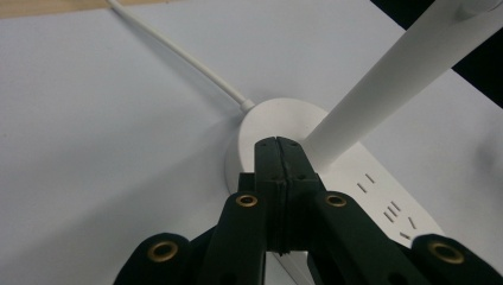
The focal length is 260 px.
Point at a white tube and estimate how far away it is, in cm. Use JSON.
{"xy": [446, 33], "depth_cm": 8.7}
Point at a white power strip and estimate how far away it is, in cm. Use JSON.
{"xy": [284, 116], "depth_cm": 17.8}
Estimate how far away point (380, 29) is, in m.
0.414
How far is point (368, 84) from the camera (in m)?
0.115
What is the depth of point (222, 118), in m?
0.198
